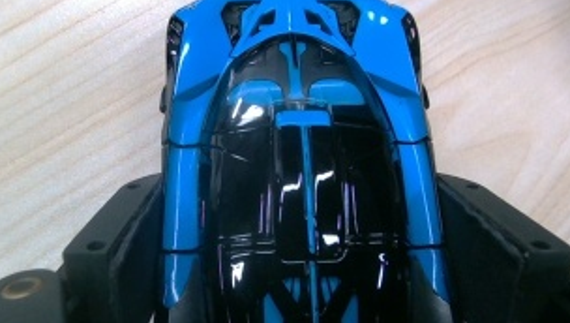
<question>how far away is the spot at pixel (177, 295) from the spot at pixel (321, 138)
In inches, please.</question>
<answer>approximately 1.6 inches</answer>
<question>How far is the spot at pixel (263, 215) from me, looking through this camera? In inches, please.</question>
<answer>approximately 2.9 inches</answer>
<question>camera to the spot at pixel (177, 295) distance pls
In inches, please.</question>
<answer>approximately 2.8 inches</answer>
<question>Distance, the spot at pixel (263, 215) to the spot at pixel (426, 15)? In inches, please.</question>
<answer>approximately 4.3 inches</answer>
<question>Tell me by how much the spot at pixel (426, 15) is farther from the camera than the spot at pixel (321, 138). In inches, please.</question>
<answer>approximately 2.7 inches</answer>
